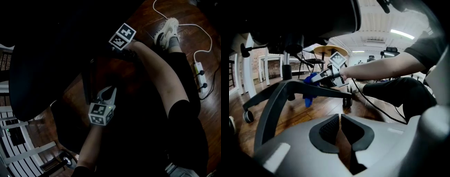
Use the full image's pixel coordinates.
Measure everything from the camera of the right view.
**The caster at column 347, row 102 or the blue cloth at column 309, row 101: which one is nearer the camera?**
The closer one is the blue cloth.

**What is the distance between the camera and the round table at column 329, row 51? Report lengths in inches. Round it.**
It's 48 in away.

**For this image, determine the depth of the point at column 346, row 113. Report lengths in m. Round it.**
That's 0.26 m.

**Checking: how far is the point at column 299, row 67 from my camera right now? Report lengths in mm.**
Its depth is about 841 mm.

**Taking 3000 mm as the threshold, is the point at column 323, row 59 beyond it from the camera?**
No.

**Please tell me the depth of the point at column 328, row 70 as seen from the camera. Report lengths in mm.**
About 228 mm.

